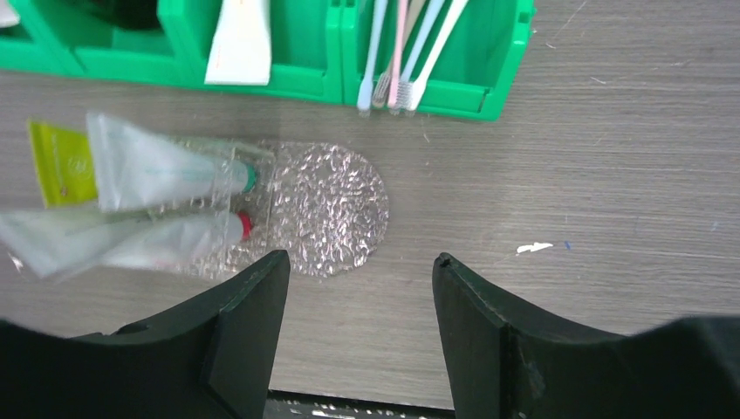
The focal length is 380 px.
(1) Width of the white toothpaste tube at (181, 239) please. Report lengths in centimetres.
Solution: 2.9cm
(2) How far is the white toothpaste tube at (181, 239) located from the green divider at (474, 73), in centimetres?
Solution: 25.6cm
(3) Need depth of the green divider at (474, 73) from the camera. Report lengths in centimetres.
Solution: 31.1cm
